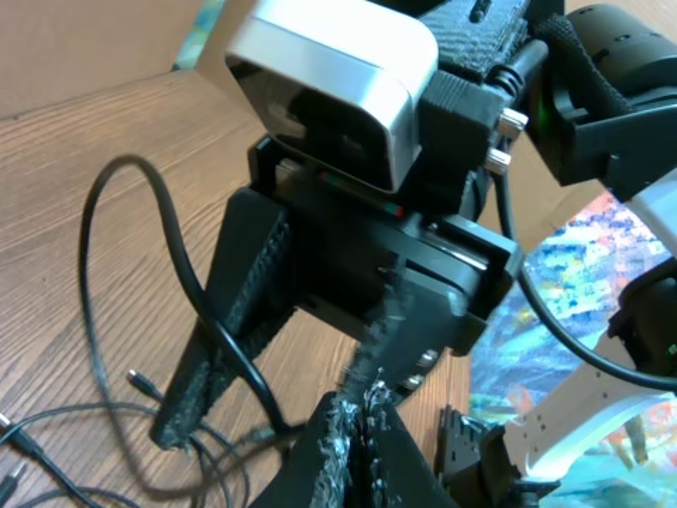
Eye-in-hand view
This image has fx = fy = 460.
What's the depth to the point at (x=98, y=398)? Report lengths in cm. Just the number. 45.6
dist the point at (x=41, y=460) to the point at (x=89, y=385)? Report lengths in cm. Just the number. 7.8
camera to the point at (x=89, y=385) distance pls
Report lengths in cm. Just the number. 46.0
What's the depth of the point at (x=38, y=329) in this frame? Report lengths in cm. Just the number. 46.9
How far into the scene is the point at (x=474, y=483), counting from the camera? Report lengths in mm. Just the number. 531
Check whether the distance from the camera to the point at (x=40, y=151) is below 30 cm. no
